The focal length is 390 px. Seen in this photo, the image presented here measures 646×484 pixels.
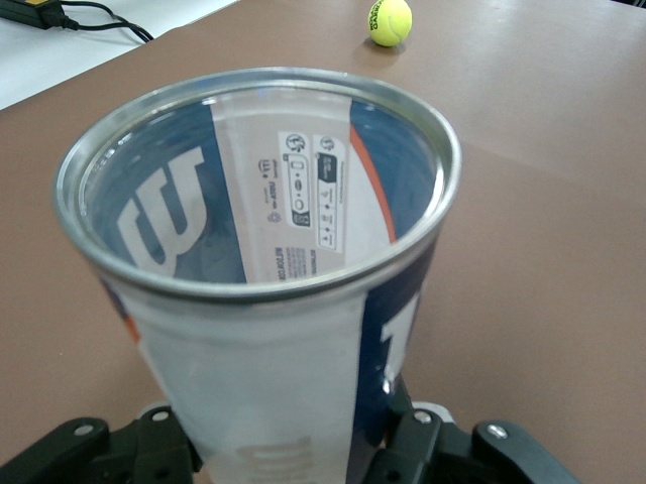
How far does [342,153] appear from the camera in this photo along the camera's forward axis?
0.141m

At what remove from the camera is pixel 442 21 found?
28.42 inches

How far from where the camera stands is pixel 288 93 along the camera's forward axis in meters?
0.136

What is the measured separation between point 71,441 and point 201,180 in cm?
8.7

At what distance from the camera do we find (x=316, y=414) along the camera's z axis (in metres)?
0.095

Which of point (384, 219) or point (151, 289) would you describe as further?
point (384, 219)

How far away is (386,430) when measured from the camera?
0.425 feet

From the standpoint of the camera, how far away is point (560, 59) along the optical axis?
656mm

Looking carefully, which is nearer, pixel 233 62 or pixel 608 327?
pixel 608 327

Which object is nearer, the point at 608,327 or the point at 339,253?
the point at 339,253

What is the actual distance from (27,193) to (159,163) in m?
0.311

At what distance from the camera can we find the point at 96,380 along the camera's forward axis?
9.81 inches

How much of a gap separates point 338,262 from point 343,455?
0.247ft

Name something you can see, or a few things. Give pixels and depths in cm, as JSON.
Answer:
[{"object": "can", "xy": [274, 263], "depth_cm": 17.2}]

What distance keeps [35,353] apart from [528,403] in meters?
0.333

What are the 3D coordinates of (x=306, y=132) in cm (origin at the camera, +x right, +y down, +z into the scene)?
(-0.7, -4.1, 14.1)

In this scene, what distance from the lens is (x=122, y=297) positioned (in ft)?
0.245

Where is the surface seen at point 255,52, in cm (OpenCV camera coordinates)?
(-10.2, -28.2, 56.6)
